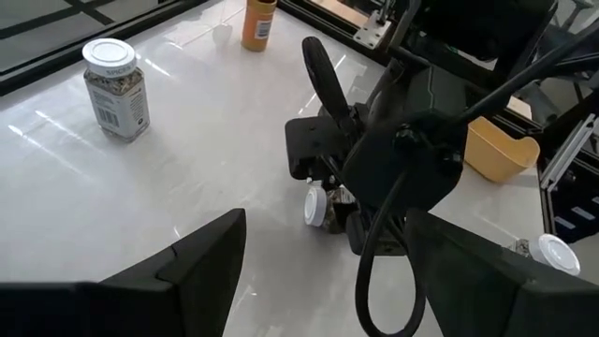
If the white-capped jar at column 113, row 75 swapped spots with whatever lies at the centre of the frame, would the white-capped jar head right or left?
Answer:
Right.
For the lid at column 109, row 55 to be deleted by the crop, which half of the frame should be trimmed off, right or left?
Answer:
Left.
